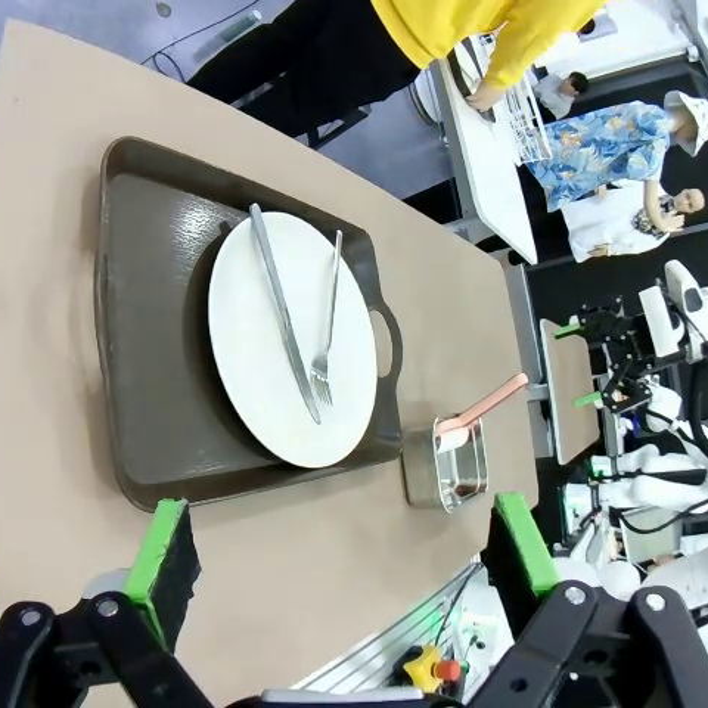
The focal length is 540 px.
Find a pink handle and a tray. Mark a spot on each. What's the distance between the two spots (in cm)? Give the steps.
Pink handle: pixel (519, 379), depth ≈ 67.8 cm
Tray: pixel (182, 443), depth ≈ 40.8 cm
Offset in the image plane ≈ 36.7 cm
Depth offset = 67.8 - 40.8 = 27.0 cm
Straight-line distance = √(offset in the image plane² + depth offset²) = √(36.7² + 27.0²) = 45.6 cm
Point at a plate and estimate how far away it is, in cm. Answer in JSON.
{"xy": [251, 357], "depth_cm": 46.8}
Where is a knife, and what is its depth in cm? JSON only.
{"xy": [283, 317], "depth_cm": 50.6}
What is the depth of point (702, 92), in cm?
320.4
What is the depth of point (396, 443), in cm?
63.8
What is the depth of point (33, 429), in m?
0.31
